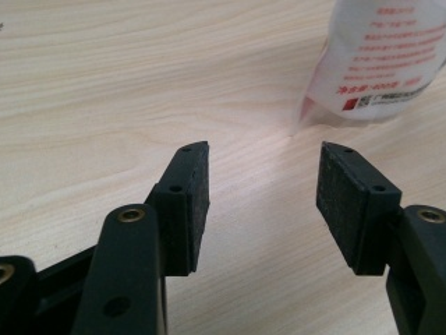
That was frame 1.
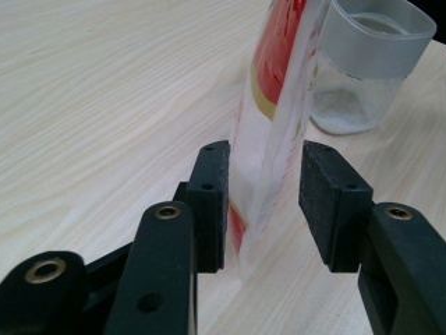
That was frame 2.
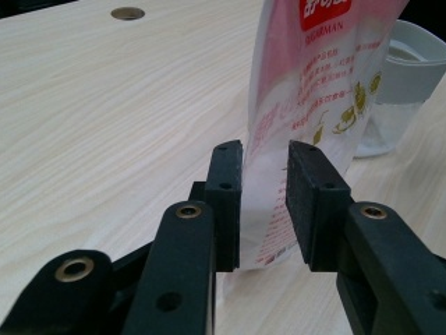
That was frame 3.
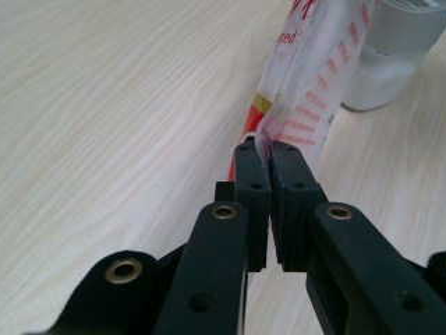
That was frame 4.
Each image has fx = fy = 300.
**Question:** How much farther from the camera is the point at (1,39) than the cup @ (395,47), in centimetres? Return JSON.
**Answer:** {"value_cm": 10.7}

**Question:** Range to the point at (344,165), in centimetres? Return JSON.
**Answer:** {"value_cm": 25.0}

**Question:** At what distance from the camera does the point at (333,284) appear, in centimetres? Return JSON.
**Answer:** {"value_cm": 6.9}

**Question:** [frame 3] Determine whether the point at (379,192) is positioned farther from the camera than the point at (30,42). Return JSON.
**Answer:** {"value": false}

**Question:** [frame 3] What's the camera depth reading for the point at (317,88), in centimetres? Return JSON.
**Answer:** {"value_cm": 11.2}

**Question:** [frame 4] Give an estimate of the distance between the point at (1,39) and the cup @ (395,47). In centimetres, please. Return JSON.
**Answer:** {"value_cm": 38.2}

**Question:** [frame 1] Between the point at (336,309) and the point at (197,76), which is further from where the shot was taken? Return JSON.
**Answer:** {"value": "point at (197,76)"}

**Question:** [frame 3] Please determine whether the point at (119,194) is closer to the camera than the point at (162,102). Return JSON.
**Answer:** {"value": true}

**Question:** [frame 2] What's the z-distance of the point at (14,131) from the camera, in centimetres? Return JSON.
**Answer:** {"value_cm": 26.4}

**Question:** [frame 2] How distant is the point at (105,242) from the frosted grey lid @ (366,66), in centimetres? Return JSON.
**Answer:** {"value_cm": 23.0}

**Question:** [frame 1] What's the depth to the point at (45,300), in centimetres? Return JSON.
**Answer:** {"value_cm": 6.4}

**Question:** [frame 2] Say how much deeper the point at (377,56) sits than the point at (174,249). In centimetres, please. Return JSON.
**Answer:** {"value_cm": 15.4}

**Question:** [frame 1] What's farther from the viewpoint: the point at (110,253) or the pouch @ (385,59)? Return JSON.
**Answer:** {"value": "pouch @ (385,59)"}

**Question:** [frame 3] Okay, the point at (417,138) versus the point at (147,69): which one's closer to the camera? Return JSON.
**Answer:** {"value": "point at (417,138)"}

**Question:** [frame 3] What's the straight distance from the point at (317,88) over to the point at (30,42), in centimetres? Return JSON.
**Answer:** {"value_cm": 40.6}

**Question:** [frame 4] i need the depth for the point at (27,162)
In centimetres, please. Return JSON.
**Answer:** {"value_cm": 24.5}

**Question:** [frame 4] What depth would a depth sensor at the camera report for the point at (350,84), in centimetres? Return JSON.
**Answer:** {"value_cm": 26.3}

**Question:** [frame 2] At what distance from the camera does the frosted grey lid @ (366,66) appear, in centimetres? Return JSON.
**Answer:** {"value_cm": 22.5}

